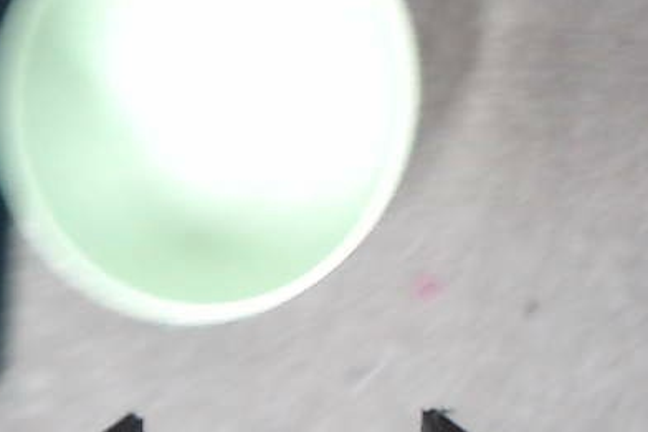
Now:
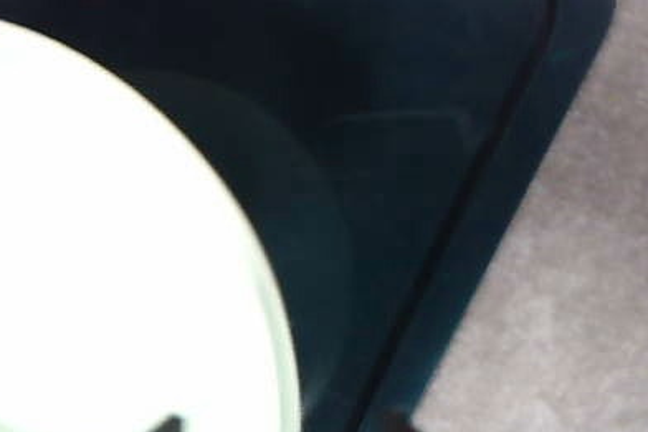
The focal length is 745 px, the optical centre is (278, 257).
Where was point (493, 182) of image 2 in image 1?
out of view
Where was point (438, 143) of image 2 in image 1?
out of view
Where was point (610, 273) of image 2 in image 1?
out of view
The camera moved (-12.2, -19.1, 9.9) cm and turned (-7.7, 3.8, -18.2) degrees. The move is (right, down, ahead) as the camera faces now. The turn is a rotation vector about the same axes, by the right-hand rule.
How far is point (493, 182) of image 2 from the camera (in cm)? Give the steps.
In image 1: out of view, so can't triangulate
Estimated depth ≈ 16.0 cm
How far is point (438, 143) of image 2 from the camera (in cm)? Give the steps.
In image 1: out of view, so can't triangulate
Estimated depth ≈ 16.2 cm
